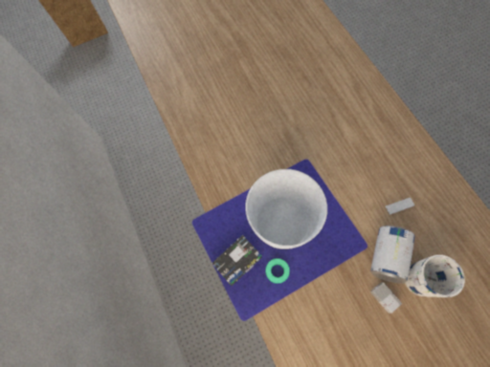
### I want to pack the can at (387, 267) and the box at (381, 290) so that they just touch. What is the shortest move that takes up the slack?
8 millimeters.

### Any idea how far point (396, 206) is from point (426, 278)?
172 millimeters.

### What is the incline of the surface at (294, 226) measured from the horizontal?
0 deg.

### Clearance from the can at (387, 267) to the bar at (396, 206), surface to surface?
46 millimeters.

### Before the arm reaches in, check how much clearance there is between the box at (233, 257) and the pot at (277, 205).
26 millimeters.

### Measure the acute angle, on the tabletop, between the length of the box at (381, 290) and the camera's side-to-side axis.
52 deg.

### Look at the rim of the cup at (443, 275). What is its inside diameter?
75 millimeters.

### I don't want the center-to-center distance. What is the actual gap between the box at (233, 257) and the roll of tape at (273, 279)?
21 millimeters.

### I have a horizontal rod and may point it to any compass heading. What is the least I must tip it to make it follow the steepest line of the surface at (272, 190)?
81 deg.

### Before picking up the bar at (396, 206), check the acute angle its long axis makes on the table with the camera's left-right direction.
19 deg.

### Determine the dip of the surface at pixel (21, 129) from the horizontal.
90 deg.

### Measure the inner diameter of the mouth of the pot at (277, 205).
160 millimeters.

